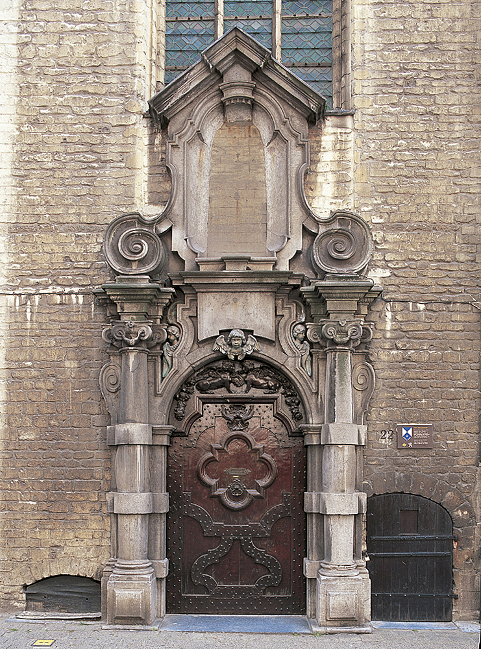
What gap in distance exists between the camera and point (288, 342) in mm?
7125

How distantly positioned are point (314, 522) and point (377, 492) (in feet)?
2.45

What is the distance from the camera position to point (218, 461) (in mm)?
7270

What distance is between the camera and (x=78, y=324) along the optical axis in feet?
23.9

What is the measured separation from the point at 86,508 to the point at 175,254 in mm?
2910

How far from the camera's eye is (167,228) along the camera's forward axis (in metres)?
7.22

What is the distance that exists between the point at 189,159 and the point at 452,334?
3481 millimetres

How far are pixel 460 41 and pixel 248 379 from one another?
14.7 ft

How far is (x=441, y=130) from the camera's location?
7.35m

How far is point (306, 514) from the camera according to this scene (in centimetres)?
709

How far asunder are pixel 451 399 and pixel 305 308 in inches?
73.2

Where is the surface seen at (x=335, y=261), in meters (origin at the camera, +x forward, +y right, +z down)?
(7.14, 1.03, -0.69)

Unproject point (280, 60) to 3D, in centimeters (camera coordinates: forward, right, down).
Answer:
(796, 49, -319)

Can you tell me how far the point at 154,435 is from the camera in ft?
23.2

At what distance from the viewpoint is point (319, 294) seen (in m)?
7.02

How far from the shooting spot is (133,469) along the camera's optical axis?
6824 millimetres

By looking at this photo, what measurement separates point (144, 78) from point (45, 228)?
2050 millimetres

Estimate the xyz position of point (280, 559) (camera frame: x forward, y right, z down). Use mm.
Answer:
(7129, 435, 2538)
